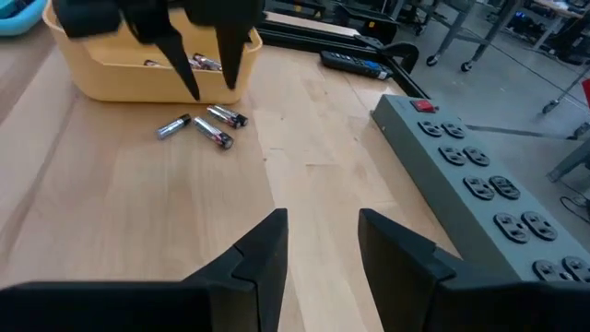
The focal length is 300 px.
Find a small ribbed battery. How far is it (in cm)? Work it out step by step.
Pixel: (222, 113)
Edge pixels: (209, 107), (245, 125)
Size in the image = √((245 - 209)² + (125 - 107)²) = 40 px
Actual size ≈ 4.8 cm
Depth = focal length · actual size / size in the image = 300 · 4.8 / 40 = 36.0 cm
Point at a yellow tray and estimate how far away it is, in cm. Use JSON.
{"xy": [112, 77], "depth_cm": 29.6}
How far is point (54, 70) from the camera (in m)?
0.337
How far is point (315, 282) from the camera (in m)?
0.236
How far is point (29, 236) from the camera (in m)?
0.206
